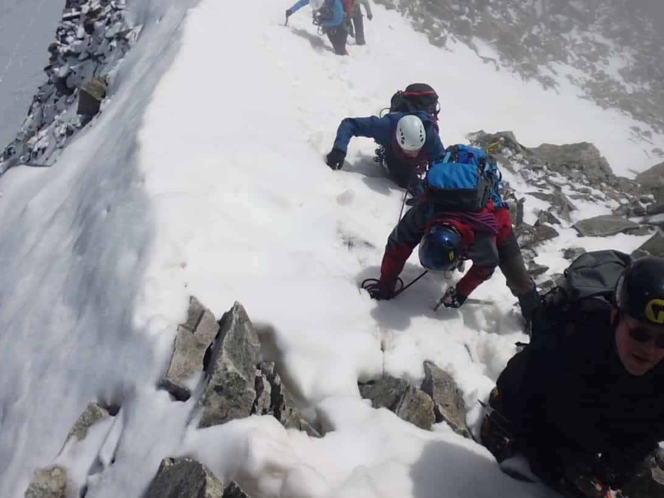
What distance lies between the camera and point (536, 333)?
3484 mm

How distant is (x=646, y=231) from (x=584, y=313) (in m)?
5.84

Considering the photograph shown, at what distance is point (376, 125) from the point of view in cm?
733

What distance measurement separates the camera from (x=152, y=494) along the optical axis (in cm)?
308

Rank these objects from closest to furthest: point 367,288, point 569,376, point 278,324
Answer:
point 569,376
point 278,324
point 367,288

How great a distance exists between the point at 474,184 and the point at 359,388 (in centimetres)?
198

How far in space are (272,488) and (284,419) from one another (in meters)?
0.70

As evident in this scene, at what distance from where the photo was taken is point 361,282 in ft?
18.2

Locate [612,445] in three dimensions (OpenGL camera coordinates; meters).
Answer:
(1.67, -1.15, -3.23)

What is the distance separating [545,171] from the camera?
1063cm

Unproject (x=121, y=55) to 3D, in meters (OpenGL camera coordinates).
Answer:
(-3.86, 3.63, -10.62)

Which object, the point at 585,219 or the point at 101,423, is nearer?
the point at 101,423

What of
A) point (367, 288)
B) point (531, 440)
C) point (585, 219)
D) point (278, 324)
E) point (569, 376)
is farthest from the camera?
point (585, 219)

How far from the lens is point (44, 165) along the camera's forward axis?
9140 mm

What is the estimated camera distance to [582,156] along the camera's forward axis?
1210 cm

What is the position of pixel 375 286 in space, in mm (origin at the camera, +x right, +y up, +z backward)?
(448, -351, -5408)

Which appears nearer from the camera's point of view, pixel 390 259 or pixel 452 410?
pixel 452 410

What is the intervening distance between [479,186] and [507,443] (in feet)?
6.94

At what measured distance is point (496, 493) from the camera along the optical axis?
3671 mm

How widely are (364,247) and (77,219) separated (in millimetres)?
3054

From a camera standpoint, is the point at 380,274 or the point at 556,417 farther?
the point at 380,274

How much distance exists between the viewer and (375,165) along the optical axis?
7934mm

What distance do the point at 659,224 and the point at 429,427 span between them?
6.11 metres
